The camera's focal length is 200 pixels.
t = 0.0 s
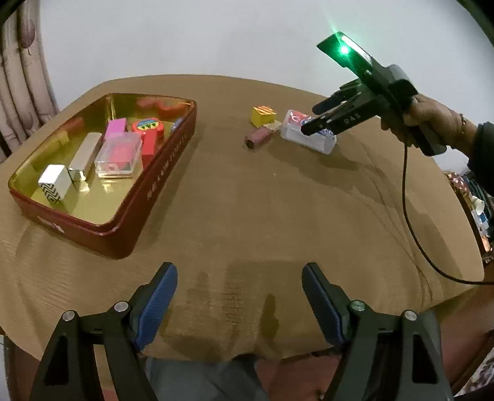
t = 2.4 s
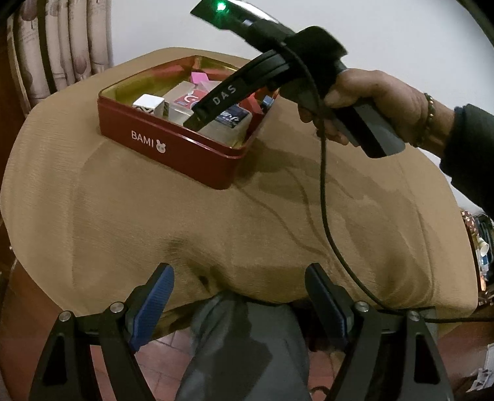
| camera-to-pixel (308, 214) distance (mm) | 211 |
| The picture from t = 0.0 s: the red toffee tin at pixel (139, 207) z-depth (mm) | 158 |
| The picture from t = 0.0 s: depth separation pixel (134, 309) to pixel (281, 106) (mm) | 340 |
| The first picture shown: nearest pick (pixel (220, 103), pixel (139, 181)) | pixel (139, 181) |
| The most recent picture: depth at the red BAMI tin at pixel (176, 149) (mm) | 170 |
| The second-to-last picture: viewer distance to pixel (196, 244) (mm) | 178 |
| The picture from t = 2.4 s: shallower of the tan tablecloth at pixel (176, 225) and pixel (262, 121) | tan tablecloth at pixel (176, 225) |
